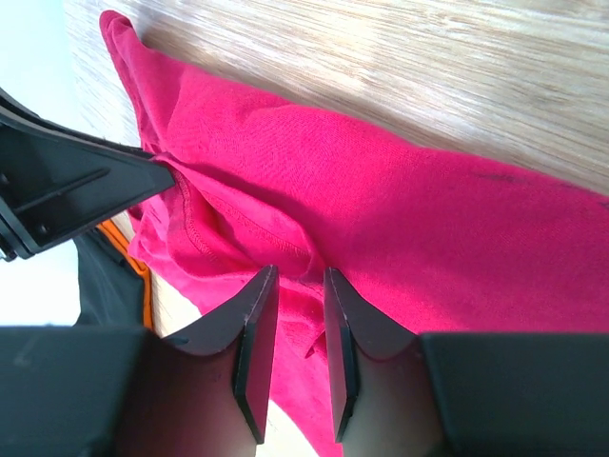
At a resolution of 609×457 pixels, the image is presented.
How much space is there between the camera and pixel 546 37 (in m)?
0.10

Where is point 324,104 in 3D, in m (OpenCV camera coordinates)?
(0.008, -0.054, 0.162)

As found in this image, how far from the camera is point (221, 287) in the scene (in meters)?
0.23

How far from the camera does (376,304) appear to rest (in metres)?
0.15

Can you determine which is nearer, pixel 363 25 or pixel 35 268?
pixel 363 25

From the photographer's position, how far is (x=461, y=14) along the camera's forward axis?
0.370 ft

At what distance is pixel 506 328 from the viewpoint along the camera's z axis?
11.9cm

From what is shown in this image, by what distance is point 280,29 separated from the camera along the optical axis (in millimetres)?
170

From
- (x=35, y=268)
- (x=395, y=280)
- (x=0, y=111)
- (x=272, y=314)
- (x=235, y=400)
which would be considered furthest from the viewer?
(x=35, y=268)

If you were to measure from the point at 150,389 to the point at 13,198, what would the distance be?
202mm

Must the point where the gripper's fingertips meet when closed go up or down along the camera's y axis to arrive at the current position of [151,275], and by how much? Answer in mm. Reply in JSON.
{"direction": "down", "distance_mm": 33}

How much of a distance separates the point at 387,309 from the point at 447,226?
0.05 metres

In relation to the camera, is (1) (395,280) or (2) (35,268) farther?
(2) (35,268)

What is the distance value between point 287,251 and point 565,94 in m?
0.12

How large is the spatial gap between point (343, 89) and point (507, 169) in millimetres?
75

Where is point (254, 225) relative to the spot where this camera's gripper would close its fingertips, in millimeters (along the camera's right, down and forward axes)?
(-22, -19, 34)

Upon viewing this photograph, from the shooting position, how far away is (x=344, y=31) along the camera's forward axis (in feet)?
0.48

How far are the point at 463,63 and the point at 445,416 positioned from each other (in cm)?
11.5

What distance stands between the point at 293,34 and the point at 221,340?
0.467 ft

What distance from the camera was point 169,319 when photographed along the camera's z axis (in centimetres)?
39.3

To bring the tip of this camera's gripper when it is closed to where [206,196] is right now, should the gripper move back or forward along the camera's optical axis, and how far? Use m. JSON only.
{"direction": "forward", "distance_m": 0.051}

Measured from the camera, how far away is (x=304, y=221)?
0.16 meters

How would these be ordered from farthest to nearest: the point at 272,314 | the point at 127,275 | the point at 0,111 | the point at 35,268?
the point at 35,268 > the point at 127,275 > the point at 0,111 > the point at 272,314

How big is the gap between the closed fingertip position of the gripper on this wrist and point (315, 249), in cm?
1.5

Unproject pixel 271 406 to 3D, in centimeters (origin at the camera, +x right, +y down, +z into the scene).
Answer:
(-2.5, 13.1, 27.3)

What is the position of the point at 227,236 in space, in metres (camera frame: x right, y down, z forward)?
(-0.042, 0.005, 0.203)

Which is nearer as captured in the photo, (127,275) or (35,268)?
(127,275)
